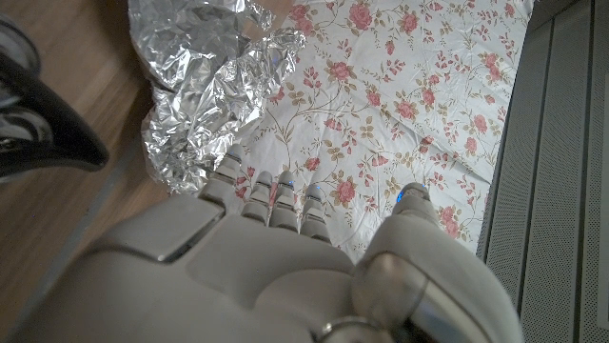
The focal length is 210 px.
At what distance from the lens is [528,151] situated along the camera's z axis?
51.85 inches

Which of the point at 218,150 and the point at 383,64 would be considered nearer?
the point at 218,150

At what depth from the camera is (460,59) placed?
2.517 feet

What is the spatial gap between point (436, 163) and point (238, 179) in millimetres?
627

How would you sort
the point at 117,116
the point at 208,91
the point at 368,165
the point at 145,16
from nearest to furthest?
the point at 145,16 < the point at 117,116 < the point at 208,91 < the point at 368,165

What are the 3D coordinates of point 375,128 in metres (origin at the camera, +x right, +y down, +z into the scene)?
(0.208, -0.145, 0.655)

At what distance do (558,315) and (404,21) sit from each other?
1322 millimetres

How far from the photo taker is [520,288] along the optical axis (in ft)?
3.529

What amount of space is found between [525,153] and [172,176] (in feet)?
6.127

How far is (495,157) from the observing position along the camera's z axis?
75.9 cm

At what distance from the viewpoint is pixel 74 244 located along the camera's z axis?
215 millimetres

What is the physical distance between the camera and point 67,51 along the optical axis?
5.37 inches

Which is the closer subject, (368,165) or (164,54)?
(164,54)

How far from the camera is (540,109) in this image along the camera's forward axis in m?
1.362

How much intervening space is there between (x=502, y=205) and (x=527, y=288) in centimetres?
44.9

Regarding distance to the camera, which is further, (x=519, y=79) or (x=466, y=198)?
(x=519, y=79)

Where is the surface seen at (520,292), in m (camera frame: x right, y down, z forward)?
(1.074, 0.531, 1.072)

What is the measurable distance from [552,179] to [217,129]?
5.557ft

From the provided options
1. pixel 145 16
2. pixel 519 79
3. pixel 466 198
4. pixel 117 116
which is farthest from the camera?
pixel 519 79

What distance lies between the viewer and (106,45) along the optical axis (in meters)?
0.159

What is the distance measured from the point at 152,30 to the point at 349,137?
522mm

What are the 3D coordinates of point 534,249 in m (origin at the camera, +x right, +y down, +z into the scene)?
(1.169, 0.337, 1.094)

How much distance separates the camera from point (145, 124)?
0.685 feet
